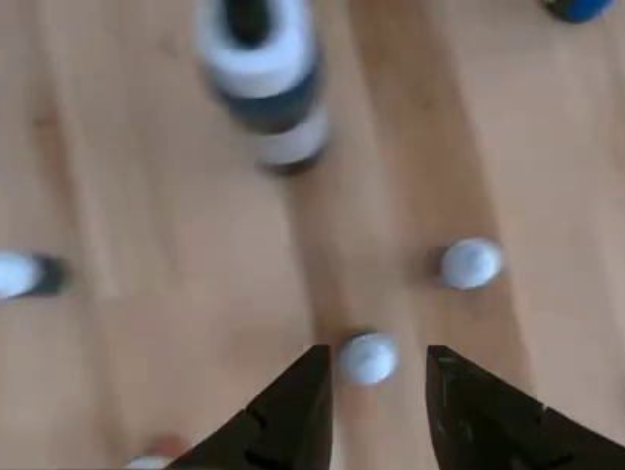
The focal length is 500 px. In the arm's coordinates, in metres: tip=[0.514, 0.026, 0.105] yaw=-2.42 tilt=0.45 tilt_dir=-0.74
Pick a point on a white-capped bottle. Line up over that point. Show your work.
White-capped bottle: pixel (370, 358)
Where the gripper would land: (375, 347)
Offset right in the picture: about -0.002 m
Offset up in the picture: about -0.004 m
Picture right, in the arm's axes = (cos(yaw), sin(yaw)) = (cos(-2.42), sin(-2.42)) = (-0.751, -0.661)
Picture up, in the arm's axes = (-sin(yaw), cos(yaw)) = (0.661, -0.751)
Move = offset right * picture right + offset up * picture up = -0.002 * (-0.751, -0.661) + (-0.004) * (0.661, -0.751) = (-0.001, 0.004) m
Target = tip + move = (0.514, 0.026) + (-0.001, 0.004) = (0.513, 0.030) m
Distance to move = sqrt((-0.001)^2 + 0.004^2) = 0.004 m
Already lined up (within 0.02 m)? 0.004 < 0.02, so yes
